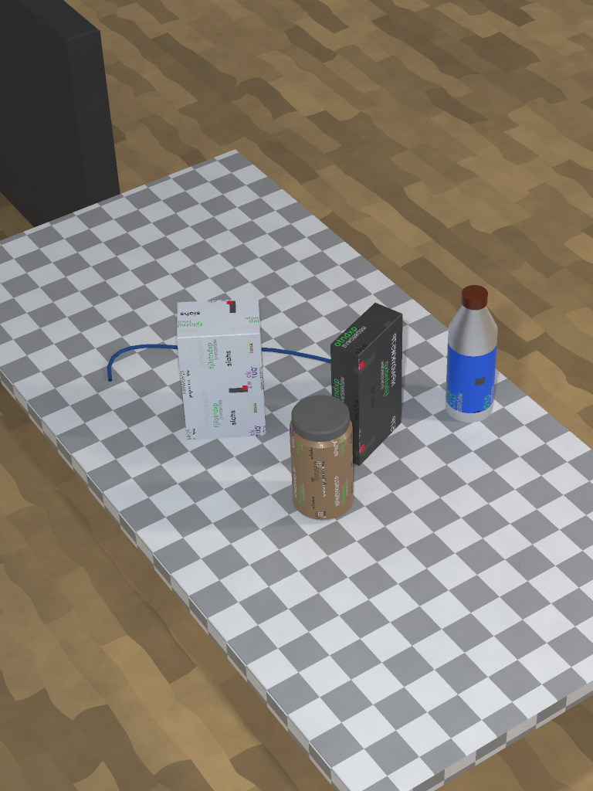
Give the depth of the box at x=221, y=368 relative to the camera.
1.91 meters
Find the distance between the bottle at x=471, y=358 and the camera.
1.92 meters
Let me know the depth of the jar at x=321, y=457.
1.80 meters
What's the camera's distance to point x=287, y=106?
3.72 meters
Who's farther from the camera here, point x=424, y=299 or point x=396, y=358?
Point x=424, y=299
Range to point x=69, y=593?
2.65 meters
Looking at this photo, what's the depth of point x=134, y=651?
2.56 meters
